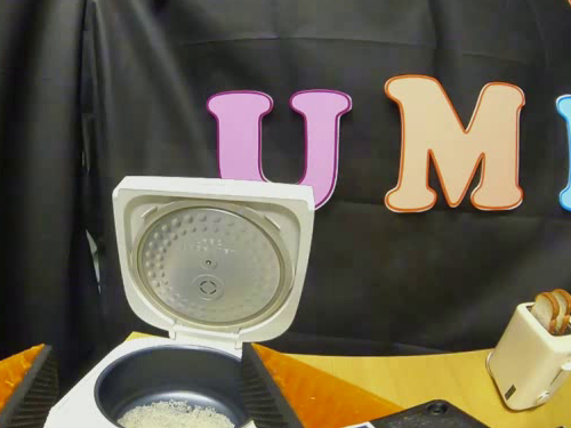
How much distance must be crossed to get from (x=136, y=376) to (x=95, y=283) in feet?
1.484

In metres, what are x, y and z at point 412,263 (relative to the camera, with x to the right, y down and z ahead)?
(0.283, 0.118, 0.752)

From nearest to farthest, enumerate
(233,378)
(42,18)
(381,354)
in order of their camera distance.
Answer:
(233,378)
(42,18)
(381,354)

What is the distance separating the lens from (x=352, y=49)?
653 mm

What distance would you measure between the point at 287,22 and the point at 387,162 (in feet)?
1.219

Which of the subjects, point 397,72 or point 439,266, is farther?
point 439,266

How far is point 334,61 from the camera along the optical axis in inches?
26.13

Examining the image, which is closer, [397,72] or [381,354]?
[397,72]

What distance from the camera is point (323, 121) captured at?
0.690 metres

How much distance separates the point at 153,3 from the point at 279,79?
0.355 m

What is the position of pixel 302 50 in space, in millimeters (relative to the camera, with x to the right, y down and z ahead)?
(57, -360, 667)

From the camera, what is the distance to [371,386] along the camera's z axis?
0.605 m

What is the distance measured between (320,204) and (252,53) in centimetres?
37.3

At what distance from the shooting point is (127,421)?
37.6 centimetres

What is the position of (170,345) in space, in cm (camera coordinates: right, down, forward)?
(-13.7, 19.8, 43.4)

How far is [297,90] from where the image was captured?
68.7 cm

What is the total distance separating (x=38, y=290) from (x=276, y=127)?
25.02 inches

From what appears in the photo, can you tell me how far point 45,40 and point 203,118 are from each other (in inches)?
15.43

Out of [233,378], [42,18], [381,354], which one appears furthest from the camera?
[381,354]

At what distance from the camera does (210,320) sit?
1.472 ft

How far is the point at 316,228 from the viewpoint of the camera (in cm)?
75.9

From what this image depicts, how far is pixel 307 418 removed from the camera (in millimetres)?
95

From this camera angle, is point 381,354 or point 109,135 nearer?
point 109,135
